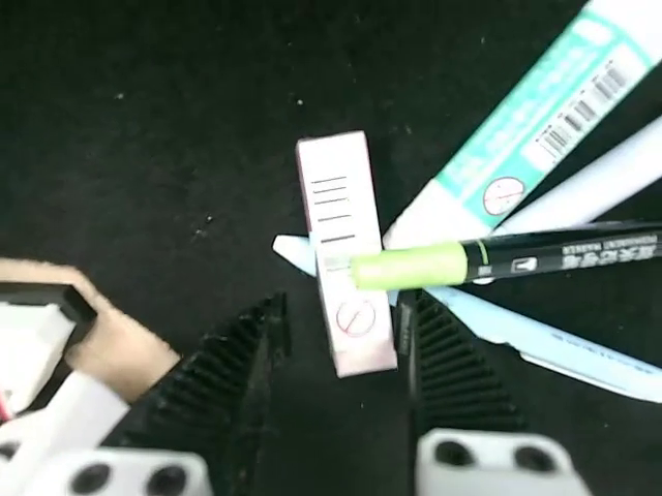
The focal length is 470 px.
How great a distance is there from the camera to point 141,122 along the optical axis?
0.125 meters

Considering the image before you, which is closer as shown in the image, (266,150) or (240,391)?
(240,391)

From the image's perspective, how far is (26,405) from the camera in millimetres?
152

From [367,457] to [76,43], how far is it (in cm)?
16.4

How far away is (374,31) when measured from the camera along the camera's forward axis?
4.58 inches

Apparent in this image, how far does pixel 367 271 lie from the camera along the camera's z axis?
0.124 meters

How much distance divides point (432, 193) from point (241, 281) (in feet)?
0.207

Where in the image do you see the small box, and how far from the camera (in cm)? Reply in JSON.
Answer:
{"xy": [341, 258], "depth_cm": 12.7}

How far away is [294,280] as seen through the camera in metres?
0.146

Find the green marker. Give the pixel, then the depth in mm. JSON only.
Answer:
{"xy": [414, 265], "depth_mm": 123}

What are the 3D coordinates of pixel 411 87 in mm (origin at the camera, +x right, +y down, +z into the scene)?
(22, -41, 122)

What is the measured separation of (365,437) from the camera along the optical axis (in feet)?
0.571

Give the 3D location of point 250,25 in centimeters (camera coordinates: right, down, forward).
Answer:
(-1.8, -5.4, 11.5)

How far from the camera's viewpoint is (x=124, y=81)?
0.120m

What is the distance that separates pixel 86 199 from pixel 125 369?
0.061m

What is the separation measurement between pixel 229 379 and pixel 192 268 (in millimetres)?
52

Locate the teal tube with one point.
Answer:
[529,124]

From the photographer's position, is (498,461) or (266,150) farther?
(266,150)

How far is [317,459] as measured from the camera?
17.8 centimetres

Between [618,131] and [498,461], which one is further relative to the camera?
[618,131]
